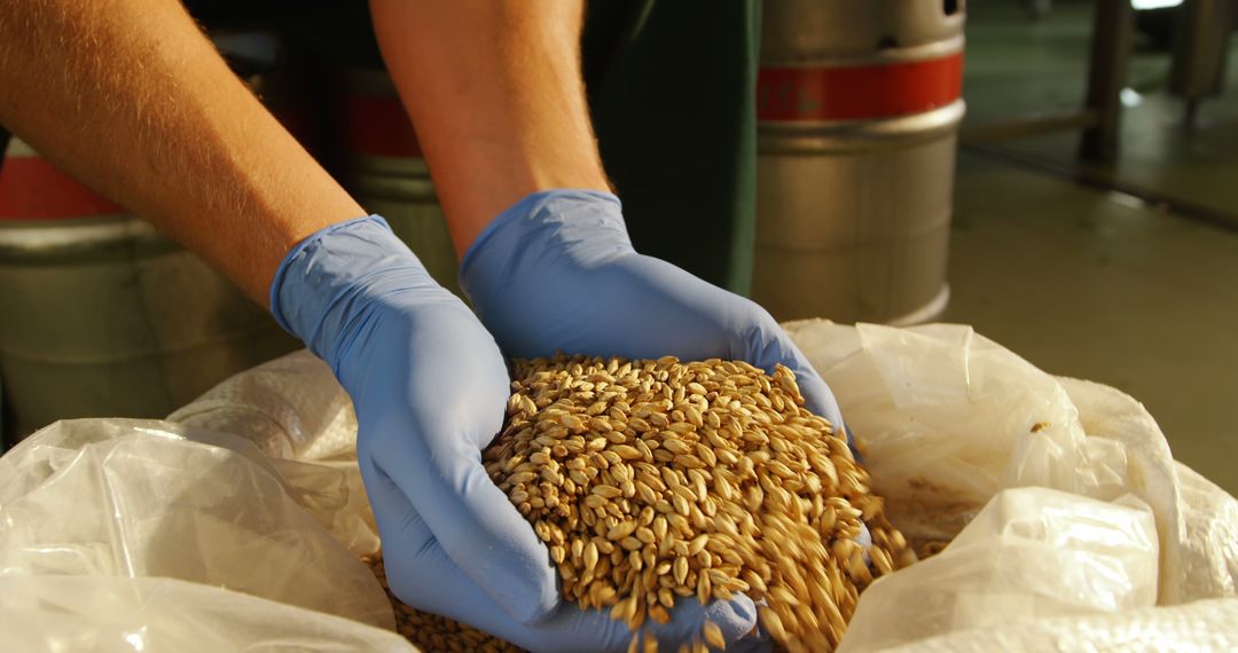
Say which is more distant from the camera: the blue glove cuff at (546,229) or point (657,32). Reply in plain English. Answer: Depth comparison of the blue glove cuff at (546,229) and point (657,32): the farther is point (657,32).
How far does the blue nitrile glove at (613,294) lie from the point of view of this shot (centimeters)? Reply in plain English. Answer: Seen from the camera, the blue nitrile glove at (613,294) lies at a depth of 74.4 cm.
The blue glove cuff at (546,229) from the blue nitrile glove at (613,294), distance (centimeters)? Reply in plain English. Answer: The actual distance between the blue glove cuff at (546,229) and the blue nitrile glove at (613,294) is close to 5.1 cm.
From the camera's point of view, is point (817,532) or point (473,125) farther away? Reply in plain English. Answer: Of point (473,125) and point (817,532), the one with the larger depth is point (473,125).
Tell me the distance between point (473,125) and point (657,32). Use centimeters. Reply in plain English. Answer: The distance of point (473,125) from point (657,32) is about 22.7 cm.
